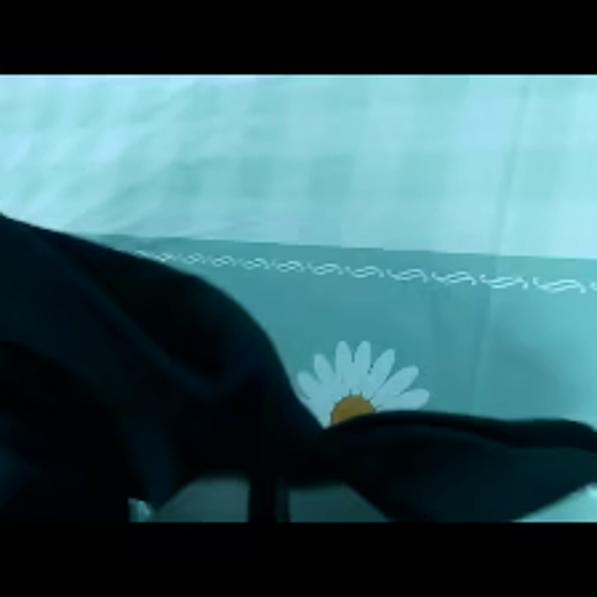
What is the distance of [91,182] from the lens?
64.8 centimetres

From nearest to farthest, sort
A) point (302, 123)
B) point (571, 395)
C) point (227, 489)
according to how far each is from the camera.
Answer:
point (227, 489), point (571, 395), point (302, 123)

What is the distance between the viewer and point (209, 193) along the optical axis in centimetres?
57.1

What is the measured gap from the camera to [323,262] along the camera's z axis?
0.50m

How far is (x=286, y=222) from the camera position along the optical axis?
1.726ft

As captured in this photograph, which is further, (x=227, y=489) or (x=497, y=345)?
(x=497, y=345)

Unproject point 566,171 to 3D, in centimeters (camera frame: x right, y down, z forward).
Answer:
(20.8, -10.8, 41.6)

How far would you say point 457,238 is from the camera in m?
0.45

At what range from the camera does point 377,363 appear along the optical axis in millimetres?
459

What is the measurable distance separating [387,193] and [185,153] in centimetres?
21.4

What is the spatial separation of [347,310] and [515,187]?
14.7cm

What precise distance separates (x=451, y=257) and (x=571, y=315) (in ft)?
0.29

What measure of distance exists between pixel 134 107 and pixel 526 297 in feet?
1.42

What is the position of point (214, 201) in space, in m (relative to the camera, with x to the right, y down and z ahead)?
(-0.042, -0.121, 0.568)

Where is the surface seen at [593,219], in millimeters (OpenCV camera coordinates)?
(218, -73, 401)

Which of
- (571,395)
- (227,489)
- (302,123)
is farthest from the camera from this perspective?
(302,123)

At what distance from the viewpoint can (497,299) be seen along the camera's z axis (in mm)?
424

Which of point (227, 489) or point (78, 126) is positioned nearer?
point (227, 489)

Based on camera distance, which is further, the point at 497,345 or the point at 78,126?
the point at 78,126

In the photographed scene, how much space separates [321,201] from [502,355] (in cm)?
19.5

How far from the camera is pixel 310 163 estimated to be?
52.3 cm

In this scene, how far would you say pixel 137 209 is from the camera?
0.61m

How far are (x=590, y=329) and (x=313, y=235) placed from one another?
21.9 centimetres
